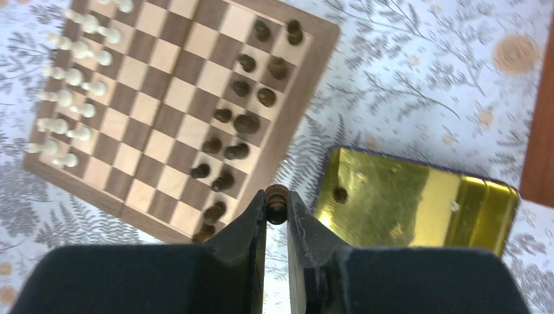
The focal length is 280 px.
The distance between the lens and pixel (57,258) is 0.033 meters.
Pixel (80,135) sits 0.317 meters from the camera.
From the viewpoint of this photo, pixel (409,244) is 0.305 meters away.
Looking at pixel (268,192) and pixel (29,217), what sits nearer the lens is pixel (268,192).
